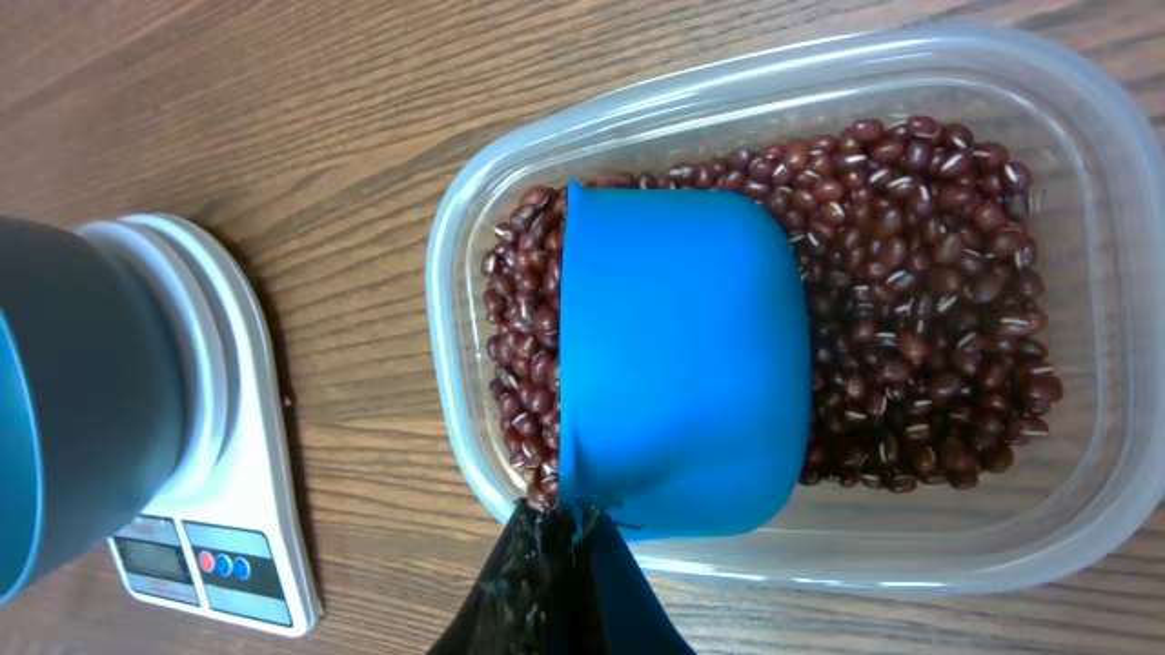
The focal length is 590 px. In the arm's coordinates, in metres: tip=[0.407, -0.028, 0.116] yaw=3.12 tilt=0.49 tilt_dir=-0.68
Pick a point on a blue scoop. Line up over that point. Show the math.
Blue scoop: at (685, 373)
Going straight down, the gripper lands at: (609, 502)
Gap right in the image ≈ 0.011 m
Gap up in the image ≈ 0.023 m
Image right, in the arm's axes = (cos(yaw), sin(yaw)) = (cos(3.12), sin(3.12)) = (-1.000, 0.022)
Image up, in the arm's axes = (-sin(yaw), cos(yaw)) = (-0.022, -1.000)
Move = gap right × image right + gap up × image up = 0.011 × (-1.000, 0.022) + 0.023 × (-0.022, -1.000) = (-0.012, -0.023) m
Goal = tip + move = (0.407, -0.028) + (-0.012, -0.023) = (0.395, -0.051) m
Distance to move = √((-0.012)² + (-0.023)²) = 0.026 m
Lined up already (within 0.02 m)? 0.026 ≥ 0.02, so no
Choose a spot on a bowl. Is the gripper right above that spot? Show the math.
Bowl: at (1005, 535)
Going straight down, the gripper lands at: (609, 502)
Gap right in the image ≈ 0.071 m
Gap up in the image ≈ -0.010 m
Image right, in the arm's axes = (cos(yaw), sin(yaw)) = (cos(3.12), sin(3.12)) = (-1.000, 0.022)
Image up, in the arm's axes = (-sin(yaw), cos(yaw)) = (-0.022, -1.000)
Move = gap right × image right + gap up × image up = 0.071 × (-1.000, 0.022) + (-0.010) × (-0.022, -1.000) = (-0.071, 0.012) m
Goal = tip + move = (0.407, -0.028) + (-0.071, 0.012) = (0.336, -0.016) m
Distance to move = √((-0.071)² + 0.012²) = 0.072 m
Lined up (within 0.02 m)? 0.072 ≥ 0.02, so no
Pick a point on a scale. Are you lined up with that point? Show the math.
Scale: at (212, 552)
Going straight down, the gripper lands at: (609, 502)
Gap right in the image ≈ -0.255 m
Gap up in the image ≈ -0.115 m
Image right, in the arm's axes = (cos(yaw), sin(yaw)) = (cos(3.12), sin(3.12)) = (-1.000, 0.022)
Image up, in the arm's axes = (-sin(yaw), cos(yaw)) = (-0.022, -1.000)
Move = gap right × image right + gap up × image up = -0.255 × (-1.000, 0.022) + (-0.115) × (-0.022, -1.000) = (0.258, 0.109) m
Goal = tip + move = (0.407, -0.028) + (0.258, 0.109) = (0.665, 0.081) m
Distance to move = √(0.258² + 0.109²) = 0.280 m
Lined up (within 0.02 m)? 0.280 ≥ 0.02, so no
